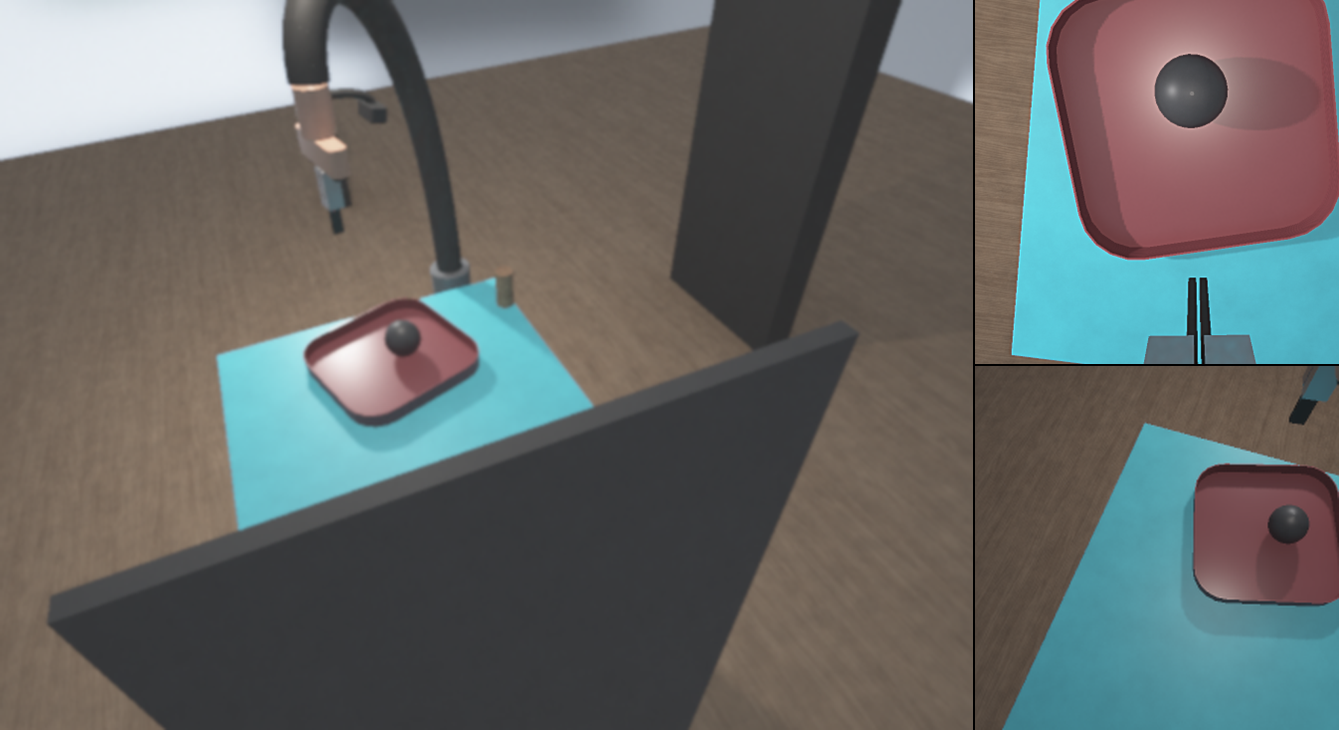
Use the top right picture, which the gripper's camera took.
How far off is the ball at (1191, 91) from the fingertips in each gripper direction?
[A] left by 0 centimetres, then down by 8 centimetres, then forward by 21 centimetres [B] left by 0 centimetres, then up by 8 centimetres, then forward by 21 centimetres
[B]
